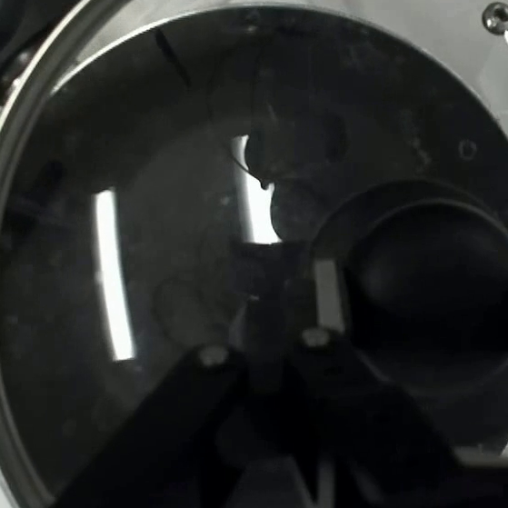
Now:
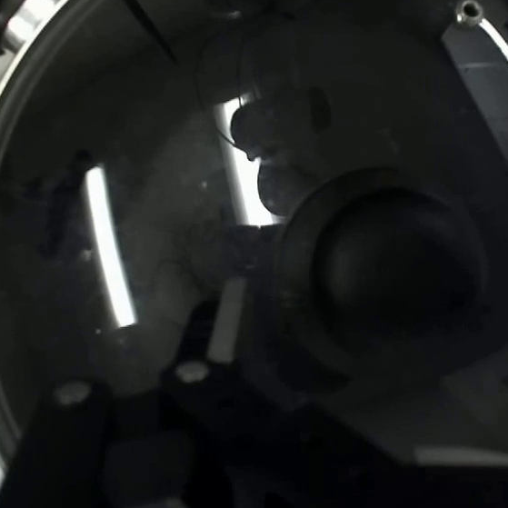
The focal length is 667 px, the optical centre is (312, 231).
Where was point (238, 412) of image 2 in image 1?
on the gripper
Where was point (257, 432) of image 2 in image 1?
on the gripper
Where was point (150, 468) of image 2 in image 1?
on the gripper
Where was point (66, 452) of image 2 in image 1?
on the gripper
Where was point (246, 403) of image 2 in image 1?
on the gripper
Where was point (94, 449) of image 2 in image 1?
on the gripper
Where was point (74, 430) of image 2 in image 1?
on the gripper
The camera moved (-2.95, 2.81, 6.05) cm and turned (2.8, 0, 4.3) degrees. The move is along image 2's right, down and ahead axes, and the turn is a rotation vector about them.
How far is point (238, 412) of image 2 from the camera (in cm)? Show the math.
Match in image 1: it moves with the camera, so can't triangulate
Depth ≈ 10.5 cm
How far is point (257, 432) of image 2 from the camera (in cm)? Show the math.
Match in image 1: it moves with the camera, so can't triangulate
Depth ≈ 9.4 cm
